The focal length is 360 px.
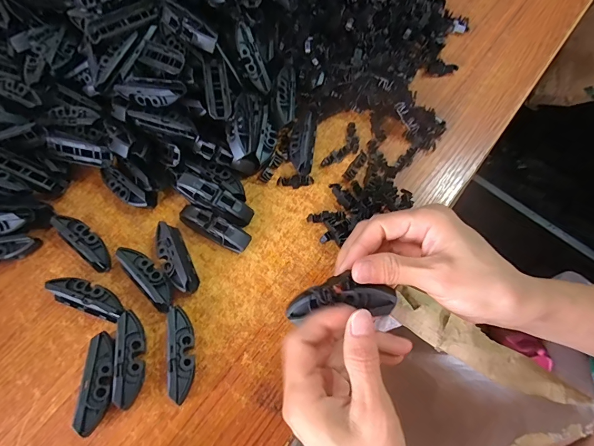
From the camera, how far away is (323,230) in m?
0.339

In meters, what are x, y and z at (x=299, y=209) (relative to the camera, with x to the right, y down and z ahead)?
(0.003, -0.013, 0.348)

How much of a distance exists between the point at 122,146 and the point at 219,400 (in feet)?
0.777

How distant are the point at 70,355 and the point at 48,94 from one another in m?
0.284

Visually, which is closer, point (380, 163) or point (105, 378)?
point (105, 378)

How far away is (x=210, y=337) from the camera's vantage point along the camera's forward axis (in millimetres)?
302

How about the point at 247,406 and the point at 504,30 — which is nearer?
the point at 247,406

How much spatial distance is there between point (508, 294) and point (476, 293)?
1.8cm

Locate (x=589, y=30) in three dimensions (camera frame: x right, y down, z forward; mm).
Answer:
(536, -353, 663)

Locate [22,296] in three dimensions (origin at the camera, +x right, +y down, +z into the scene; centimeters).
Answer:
(-24.6, 6.5, 32.4)

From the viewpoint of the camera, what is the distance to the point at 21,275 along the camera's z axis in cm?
33.3

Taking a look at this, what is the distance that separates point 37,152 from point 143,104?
120 millimetres

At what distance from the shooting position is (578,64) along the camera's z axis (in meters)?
0.671

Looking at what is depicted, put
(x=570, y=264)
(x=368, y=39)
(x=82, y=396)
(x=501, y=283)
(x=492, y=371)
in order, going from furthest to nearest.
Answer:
(x=570, y=264) > (x=368, y=39) > (x=492, y=371) > (x=82, y=396) > (x=501, y=283)

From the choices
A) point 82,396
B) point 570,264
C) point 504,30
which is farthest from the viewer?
point 570,264

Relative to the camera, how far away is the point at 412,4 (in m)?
0.398

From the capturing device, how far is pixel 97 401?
268 millimetres

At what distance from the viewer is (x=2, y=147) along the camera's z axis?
1.155 ft

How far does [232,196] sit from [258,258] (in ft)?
0.198

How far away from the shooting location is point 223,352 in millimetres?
296

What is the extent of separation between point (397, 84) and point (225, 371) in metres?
0.318

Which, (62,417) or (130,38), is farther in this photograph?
(130,38)

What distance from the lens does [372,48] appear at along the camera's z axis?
39.1 centimetres
